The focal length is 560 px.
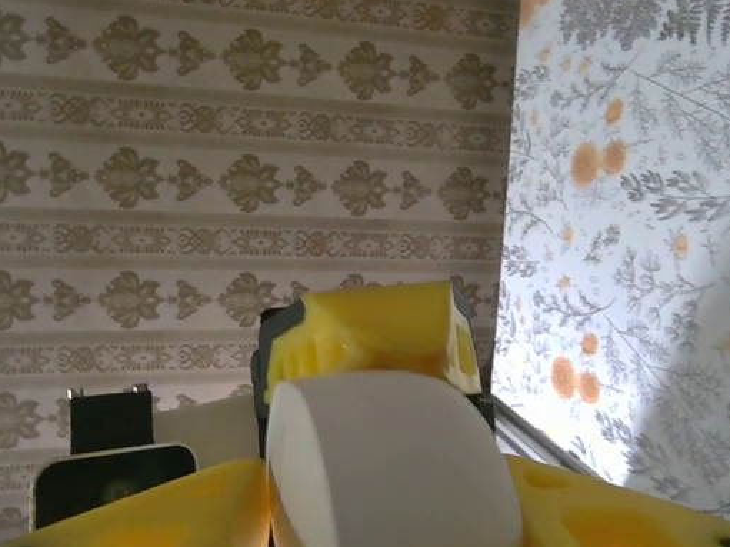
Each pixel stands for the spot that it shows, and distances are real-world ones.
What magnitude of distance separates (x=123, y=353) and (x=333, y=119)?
0.38 metres

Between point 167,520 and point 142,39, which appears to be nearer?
point 167,520

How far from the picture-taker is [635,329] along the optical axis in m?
0.44

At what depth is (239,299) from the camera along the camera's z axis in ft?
2.24

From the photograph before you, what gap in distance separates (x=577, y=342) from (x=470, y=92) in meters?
0.36

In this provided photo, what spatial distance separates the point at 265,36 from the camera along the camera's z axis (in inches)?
25.34

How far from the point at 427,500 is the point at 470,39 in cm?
72.1

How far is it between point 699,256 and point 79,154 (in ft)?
2.00

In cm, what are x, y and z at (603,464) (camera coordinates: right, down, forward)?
(20.7, 16.6, 48.1)

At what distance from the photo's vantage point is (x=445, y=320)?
0.358 ft

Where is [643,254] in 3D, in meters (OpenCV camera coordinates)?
(0.219, -0.015, 0.436)

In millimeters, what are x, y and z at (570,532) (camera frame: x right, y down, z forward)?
(26, 32, 69)

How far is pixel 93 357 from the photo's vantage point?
2.144 feet

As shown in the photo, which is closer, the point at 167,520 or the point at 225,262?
the point at 167,520

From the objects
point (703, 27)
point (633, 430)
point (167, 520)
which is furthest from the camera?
point (633, 430)

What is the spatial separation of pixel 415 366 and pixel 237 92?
0.61m

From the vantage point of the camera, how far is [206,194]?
656 mm

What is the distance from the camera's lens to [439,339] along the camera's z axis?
0.10 meters

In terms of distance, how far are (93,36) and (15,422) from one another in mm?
447

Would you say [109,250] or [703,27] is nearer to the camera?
[703,27]

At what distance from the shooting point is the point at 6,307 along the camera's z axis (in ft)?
2.05

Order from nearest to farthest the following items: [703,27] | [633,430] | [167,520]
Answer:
[167,520] → [703,27] → [633,430]

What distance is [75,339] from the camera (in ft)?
2.12
